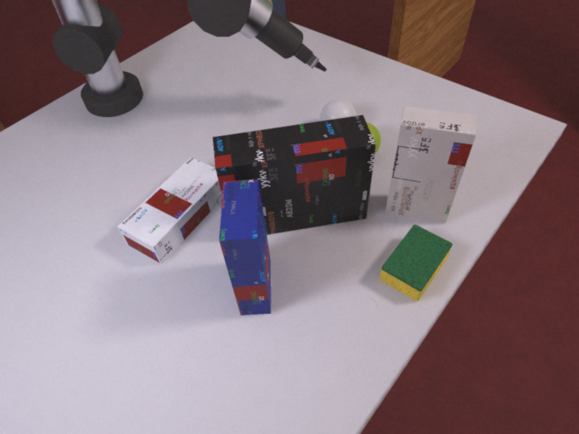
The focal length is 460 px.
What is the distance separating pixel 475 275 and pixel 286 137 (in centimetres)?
102.3

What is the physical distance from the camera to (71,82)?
86.41 inches

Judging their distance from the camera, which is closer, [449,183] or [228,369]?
[228,369]

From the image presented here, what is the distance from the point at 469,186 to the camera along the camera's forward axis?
76.3 cm

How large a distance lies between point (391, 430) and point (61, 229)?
0.906 meters

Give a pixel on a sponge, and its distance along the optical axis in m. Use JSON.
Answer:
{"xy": [415, 262], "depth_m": 0.634}

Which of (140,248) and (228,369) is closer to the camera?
(228,369)

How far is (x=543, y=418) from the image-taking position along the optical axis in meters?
1.147

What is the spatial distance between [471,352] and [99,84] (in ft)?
3.745

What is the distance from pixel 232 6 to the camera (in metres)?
0.676

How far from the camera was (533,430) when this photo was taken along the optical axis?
1132mm

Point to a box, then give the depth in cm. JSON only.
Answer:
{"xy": [303, 171], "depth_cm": 62.3}

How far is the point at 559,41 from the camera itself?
86.63 inches

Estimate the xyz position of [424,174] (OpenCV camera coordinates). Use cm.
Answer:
(19.2, -6.0, 65.0)

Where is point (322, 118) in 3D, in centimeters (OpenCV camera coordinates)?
(5.9, -17.7, 82.5)

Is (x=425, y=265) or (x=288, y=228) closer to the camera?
(x=425, y=265)

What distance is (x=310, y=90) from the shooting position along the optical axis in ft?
3.122

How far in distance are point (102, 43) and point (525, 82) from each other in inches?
72.45

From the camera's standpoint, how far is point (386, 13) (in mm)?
2453
